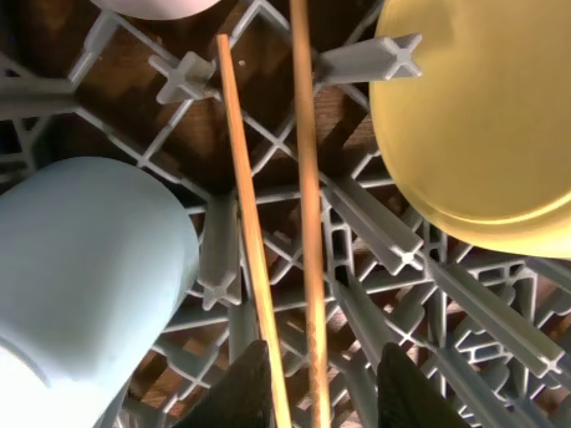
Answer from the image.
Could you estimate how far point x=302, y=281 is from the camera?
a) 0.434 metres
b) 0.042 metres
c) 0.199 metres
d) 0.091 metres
c

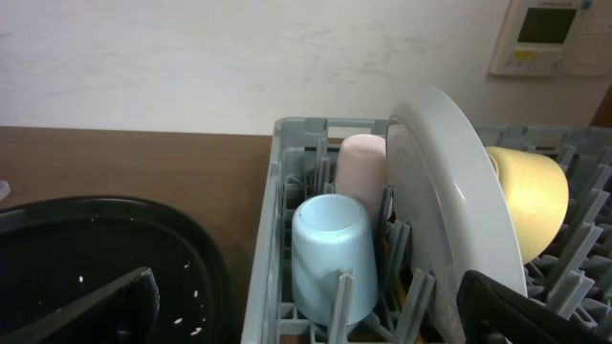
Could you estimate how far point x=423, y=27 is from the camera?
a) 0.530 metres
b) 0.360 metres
a

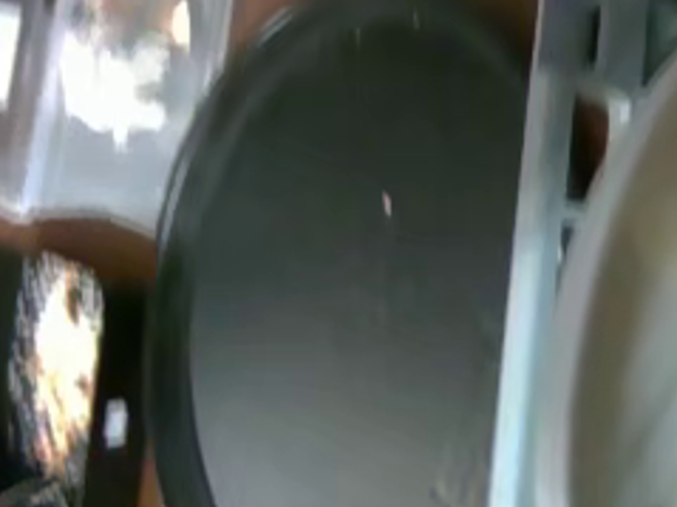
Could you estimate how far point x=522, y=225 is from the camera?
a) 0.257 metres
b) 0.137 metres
a

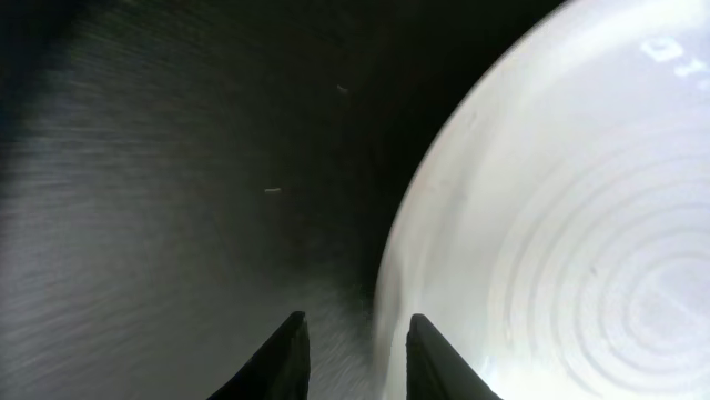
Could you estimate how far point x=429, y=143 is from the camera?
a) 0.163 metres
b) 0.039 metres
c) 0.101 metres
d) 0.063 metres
c

